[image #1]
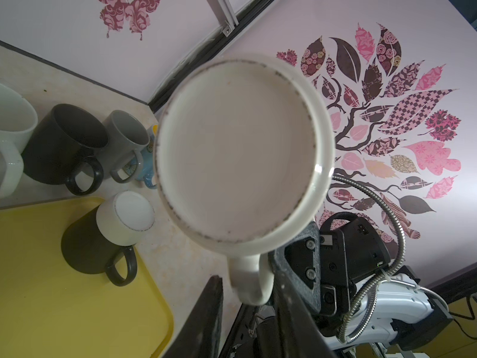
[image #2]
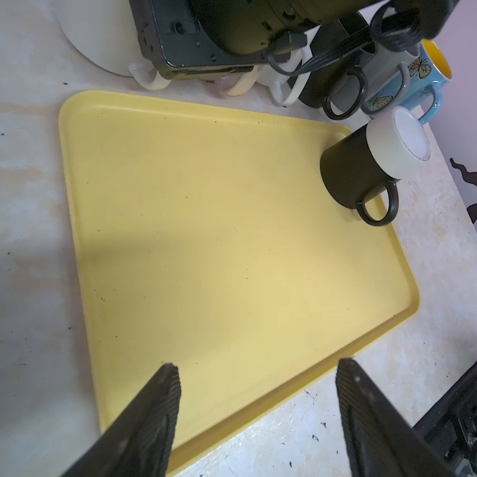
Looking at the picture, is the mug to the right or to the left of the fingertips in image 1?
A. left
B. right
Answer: A
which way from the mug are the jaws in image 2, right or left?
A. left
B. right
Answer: A
